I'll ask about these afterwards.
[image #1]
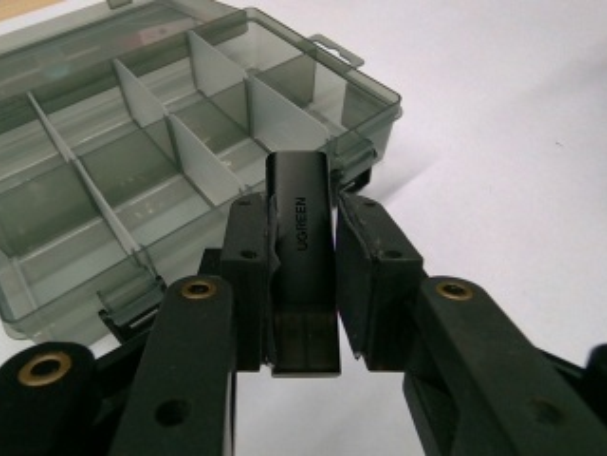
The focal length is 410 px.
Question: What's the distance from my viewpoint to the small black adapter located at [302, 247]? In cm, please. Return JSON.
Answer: {"result_cm": 9}

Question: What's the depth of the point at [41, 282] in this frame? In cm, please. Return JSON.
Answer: {"result_cm": 18}

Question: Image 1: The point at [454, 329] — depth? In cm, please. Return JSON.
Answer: {"result_cm": 6}

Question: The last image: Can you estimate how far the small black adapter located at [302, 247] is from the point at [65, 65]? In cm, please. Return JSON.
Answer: {"result_cm": 28}

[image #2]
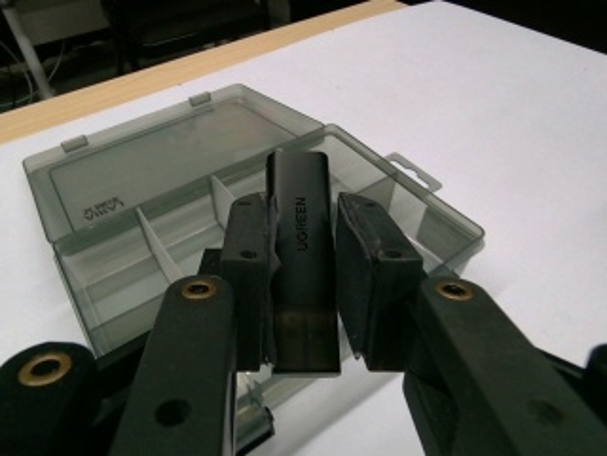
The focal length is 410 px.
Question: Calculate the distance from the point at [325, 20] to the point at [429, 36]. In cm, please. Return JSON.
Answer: {"result_cm": 15}

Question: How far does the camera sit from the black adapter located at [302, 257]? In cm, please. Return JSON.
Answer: {"result_cm": 9}

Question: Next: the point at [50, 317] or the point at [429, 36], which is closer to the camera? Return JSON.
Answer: {"result": "point at [50, 317]"}

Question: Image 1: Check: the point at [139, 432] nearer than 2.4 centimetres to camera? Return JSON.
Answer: {"result": false}

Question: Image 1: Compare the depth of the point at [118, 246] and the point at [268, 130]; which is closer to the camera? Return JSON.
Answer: {"result": "point at [118, 246]"}

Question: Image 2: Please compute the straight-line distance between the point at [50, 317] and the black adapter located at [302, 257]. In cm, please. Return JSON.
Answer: {"result_cm": 20}

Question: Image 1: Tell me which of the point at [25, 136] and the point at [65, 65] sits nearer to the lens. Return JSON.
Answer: {"result": "point at [25, 136]"}

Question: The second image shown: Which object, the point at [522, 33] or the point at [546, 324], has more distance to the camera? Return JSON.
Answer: {"result": "point at [522, 33]"}

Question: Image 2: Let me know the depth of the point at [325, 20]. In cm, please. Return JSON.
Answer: {"result_cm": 55}

